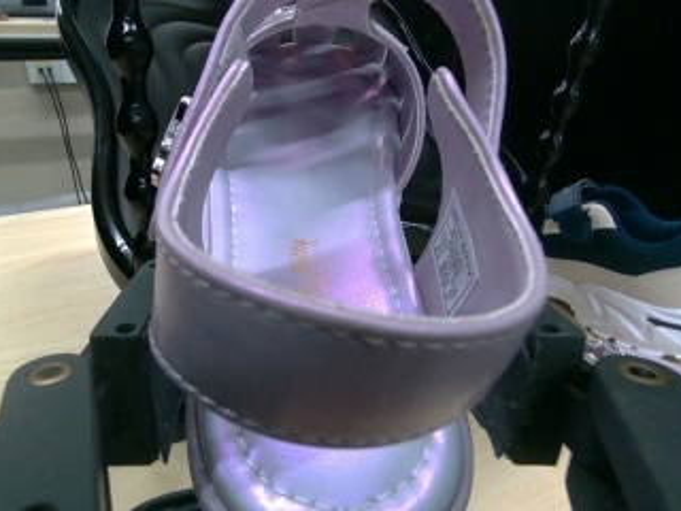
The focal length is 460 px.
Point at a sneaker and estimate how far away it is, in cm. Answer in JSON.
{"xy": [635, 262], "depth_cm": 32.1}
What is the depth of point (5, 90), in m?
1.242
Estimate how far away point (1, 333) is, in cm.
32.7
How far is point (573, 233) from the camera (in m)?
0.336
